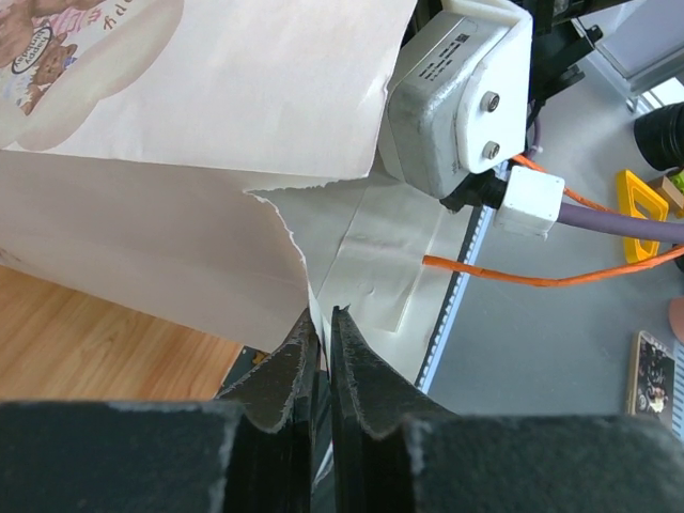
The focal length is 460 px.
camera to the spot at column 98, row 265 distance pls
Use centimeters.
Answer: Its depth is about 18.4cm.
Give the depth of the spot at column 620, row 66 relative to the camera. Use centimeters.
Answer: Close to 71.9cm.
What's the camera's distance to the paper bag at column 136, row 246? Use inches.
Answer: The depth is 6.1in.
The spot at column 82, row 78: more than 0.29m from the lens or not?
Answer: no
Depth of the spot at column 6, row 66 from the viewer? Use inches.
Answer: 5.6in or so.
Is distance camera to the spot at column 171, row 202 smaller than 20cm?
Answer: yes
